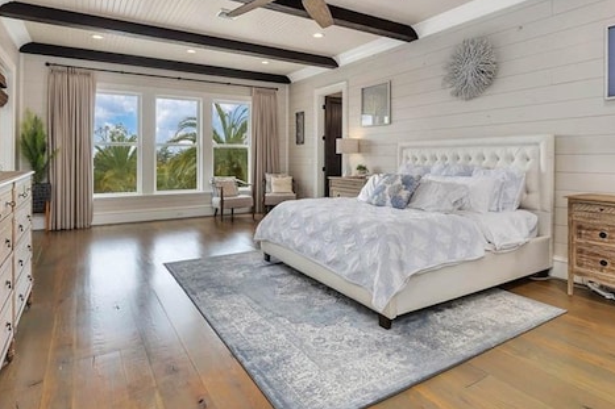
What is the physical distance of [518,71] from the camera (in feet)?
12.4

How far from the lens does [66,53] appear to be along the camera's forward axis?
5.90 meters

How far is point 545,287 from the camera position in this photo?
11.2 ft

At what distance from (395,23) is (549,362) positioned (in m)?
4.07

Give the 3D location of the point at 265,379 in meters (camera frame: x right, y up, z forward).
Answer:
(-0.21, -0.90, 2.02)

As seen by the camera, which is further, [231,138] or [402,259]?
[231,138]

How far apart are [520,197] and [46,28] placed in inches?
241

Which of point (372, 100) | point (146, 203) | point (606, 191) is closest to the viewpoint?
point (606, 191)

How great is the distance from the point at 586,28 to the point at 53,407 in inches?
180

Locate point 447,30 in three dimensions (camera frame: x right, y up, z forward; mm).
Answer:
(1668, 2076, 4452)

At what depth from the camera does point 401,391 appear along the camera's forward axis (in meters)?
1.91

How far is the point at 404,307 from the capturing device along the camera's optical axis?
2629mm

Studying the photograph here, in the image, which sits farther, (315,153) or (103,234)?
(315,153)

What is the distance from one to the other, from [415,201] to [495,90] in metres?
1.63

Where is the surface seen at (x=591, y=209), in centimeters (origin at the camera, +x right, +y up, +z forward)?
(224, -4, 298)

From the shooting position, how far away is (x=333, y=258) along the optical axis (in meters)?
2.97

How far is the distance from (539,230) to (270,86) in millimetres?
5807

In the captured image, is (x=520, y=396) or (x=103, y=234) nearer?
(x=520, y=396)

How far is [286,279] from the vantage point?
11.9 feet

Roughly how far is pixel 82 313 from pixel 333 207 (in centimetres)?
217

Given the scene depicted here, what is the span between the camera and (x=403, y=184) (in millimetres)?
3643

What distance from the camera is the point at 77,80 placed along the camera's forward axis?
20.2 feet

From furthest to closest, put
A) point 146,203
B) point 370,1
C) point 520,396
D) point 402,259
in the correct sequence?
point 146,203 → point 370,1 → point 402,259 → point 520,396
